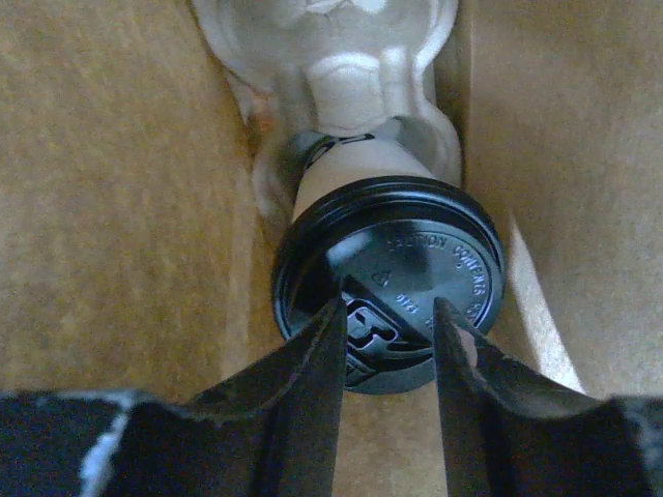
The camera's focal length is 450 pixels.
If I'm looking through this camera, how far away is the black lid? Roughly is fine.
approximately 15 cm

